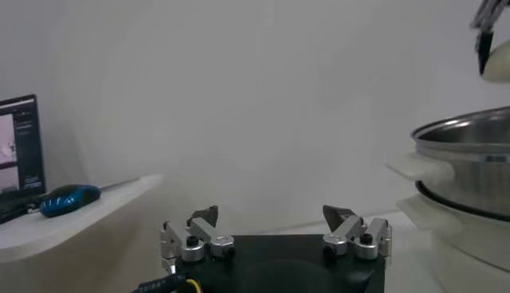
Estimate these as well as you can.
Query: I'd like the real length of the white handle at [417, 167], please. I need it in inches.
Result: It's 2.8 inches long.
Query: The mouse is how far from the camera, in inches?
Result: Looks like 15.5 inches.
